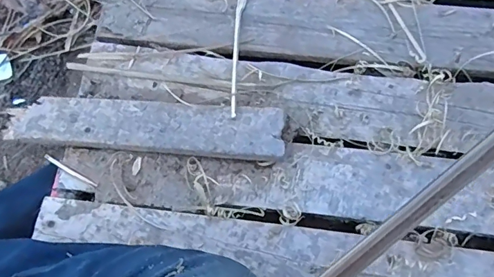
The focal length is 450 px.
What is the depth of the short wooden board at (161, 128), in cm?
47.6
